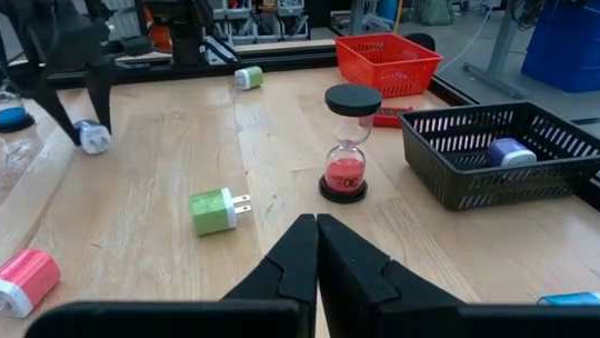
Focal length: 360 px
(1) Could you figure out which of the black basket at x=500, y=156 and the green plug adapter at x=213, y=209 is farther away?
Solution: the black basket
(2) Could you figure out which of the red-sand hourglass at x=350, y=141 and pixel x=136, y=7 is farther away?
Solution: pixel x=136, y=7
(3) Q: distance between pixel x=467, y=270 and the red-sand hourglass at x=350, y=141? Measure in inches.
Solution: 5.2 in
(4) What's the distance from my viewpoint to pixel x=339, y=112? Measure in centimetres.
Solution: 28.8 cm
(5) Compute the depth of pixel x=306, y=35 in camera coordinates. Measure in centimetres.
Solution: 206.9 cm
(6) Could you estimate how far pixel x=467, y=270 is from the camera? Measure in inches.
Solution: 10.7 in
